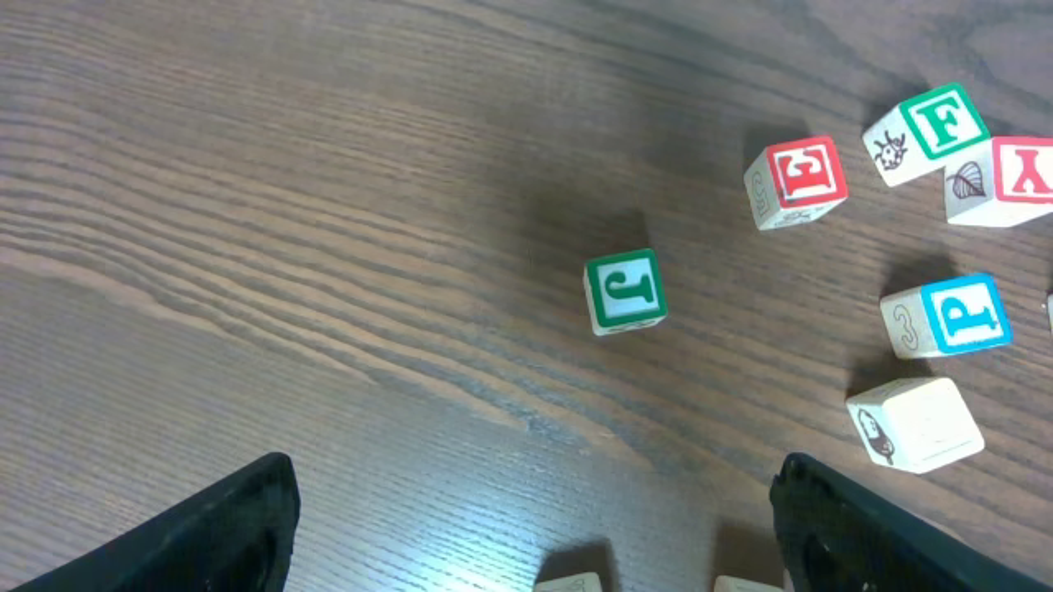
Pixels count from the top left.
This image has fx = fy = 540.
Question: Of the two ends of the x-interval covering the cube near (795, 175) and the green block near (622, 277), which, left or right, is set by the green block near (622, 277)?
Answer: left

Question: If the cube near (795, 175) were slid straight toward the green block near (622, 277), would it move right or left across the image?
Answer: left

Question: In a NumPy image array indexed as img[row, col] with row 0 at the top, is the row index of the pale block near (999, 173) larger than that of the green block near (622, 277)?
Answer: no

